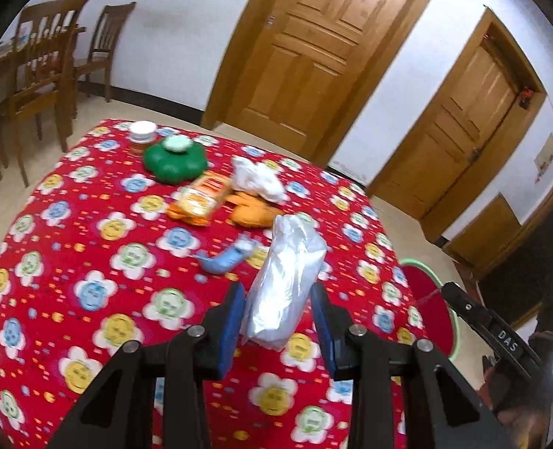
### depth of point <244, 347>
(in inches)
6.6 inches

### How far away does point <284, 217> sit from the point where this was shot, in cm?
12.9 centimetres

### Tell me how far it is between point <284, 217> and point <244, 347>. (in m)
0.118 metres

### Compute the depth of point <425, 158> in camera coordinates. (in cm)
157.4 centimetres

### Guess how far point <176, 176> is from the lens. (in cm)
26.1 centimetres

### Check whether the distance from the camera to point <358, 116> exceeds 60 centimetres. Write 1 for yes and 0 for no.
1

